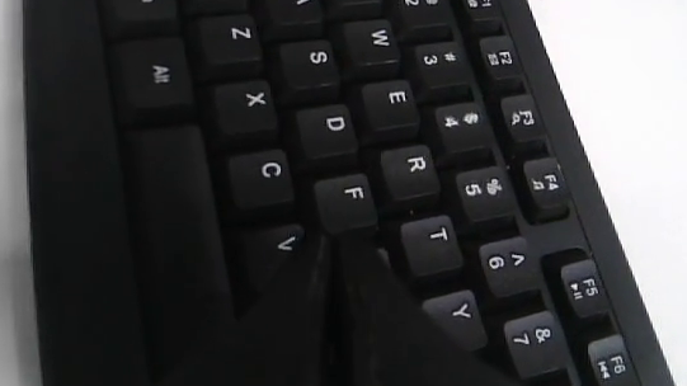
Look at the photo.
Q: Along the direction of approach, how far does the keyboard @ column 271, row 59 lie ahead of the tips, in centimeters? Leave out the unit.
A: 6.1
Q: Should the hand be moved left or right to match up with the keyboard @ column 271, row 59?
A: left
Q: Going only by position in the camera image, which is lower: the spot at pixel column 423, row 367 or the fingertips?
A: the spot at pixel column 423, row 367
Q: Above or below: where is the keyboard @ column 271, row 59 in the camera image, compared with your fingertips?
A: above
